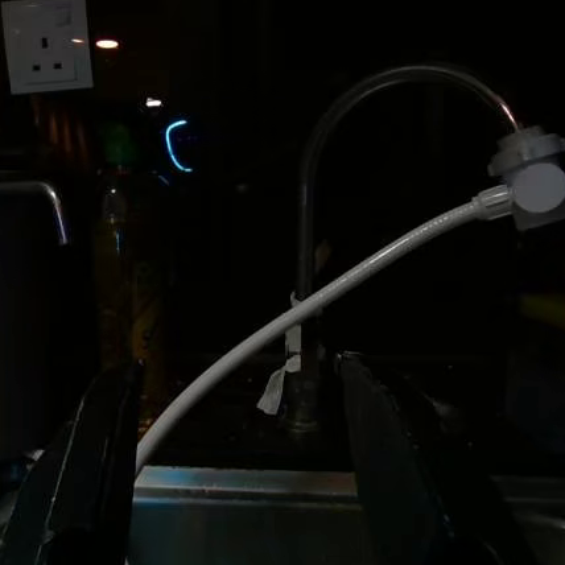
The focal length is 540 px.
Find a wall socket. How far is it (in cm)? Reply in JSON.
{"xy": [46, 31], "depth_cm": 49.9}
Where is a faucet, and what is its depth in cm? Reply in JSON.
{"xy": [301, 384], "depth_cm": 44.6}
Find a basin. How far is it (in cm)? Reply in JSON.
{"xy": [229, 543], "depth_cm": 44.0}
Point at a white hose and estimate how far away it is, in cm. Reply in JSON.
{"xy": [474, 210], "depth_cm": 32.9}
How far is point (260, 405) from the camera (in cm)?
47.5
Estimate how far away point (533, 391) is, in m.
0.456
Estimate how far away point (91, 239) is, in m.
0.464
